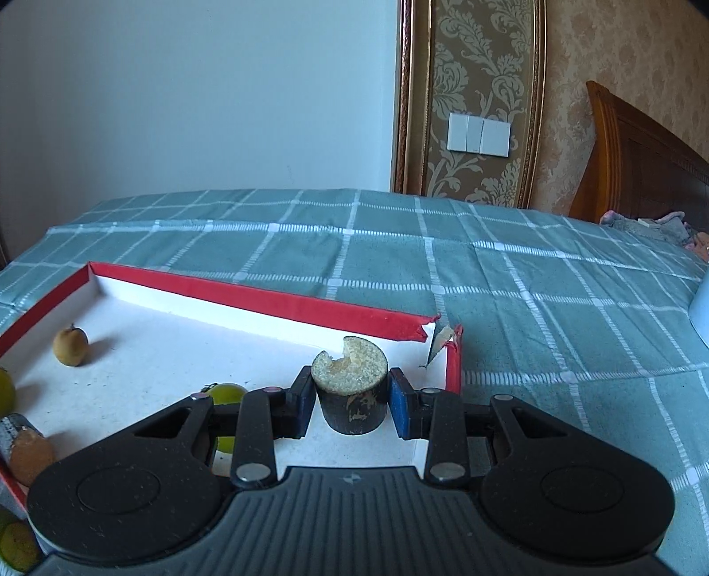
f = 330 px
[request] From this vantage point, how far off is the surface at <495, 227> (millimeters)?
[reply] Close to 419 millimeters.
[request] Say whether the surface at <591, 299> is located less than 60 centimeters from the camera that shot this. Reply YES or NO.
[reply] YES
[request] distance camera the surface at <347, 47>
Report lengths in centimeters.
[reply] I'd estimate 59.4 centimeters.
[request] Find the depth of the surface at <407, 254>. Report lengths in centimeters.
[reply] Close to 34.2 centimeters.
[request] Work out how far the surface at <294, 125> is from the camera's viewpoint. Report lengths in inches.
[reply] Maybe 26.9 inches.
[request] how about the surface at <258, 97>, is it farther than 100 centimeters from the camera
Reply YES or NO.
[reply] NO
